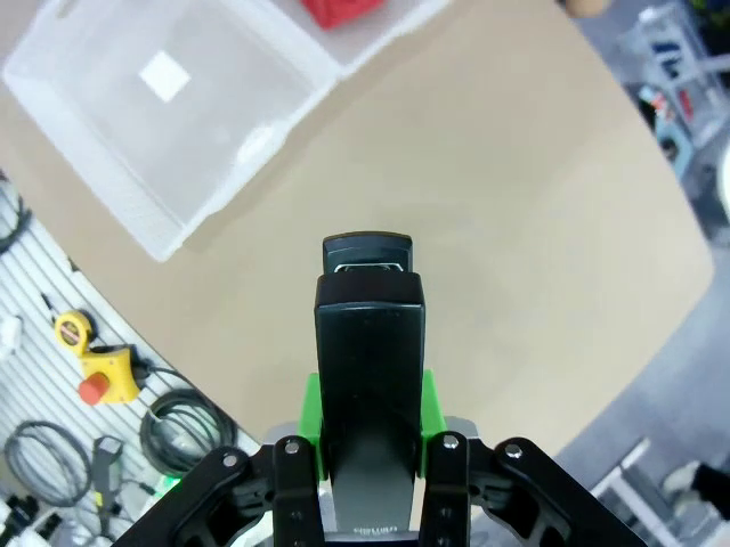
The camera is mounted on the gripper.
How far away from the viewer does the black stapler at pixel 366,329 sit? It's roughly 10.4 centimetres from the lens.
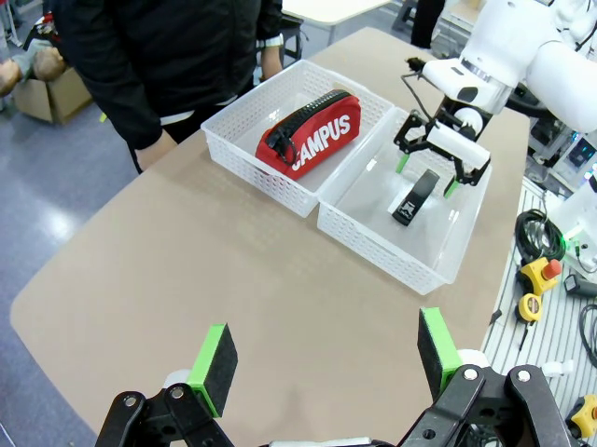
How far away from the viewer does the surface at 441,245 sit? It's roughly 53.0 centimetres from the lens.
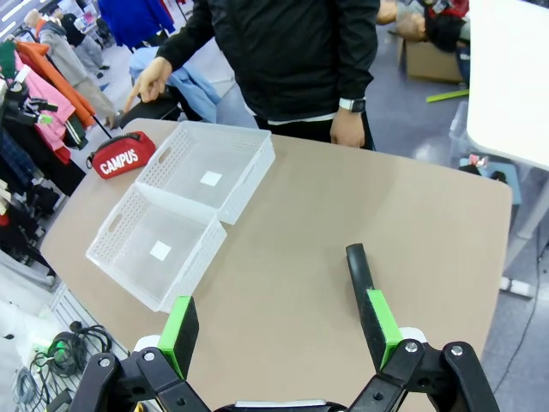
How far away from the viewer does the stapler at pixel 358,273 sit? It's roughly 44.6 centimetres from the lens.
